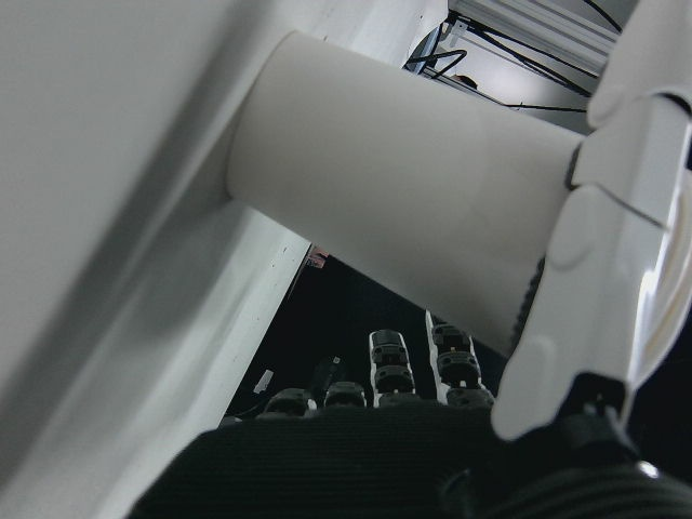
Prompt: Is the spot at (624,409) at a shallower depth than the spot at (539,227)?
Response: Yep

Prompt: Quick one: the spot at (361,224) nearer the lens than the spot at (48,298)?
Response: Nope

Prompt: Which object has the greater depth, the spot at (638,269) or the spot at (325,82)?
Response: spot at (325,82)

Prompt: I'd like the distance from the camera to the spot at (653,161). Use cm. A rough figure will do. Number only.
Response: 8

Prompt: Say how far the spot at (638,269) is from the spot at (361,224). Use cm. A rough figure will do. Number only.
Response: 7

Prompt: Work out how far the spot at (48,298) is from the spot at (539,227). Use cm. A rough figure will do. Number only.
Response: 10

